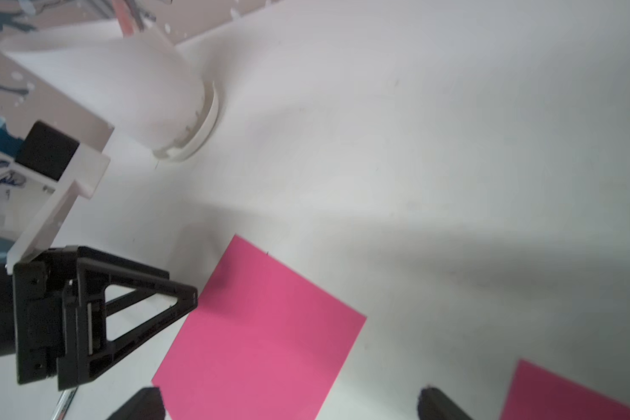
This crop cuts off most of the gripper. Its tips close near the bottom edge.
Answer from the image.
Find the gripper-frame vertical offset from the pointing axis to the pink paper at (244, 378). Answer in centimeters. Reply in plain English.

It's 9.1 cm down.

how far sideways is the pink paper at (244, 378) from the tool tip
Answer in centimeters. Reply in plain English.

Around 3.3 cm left.

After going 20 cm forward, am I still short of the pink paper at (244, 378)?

no

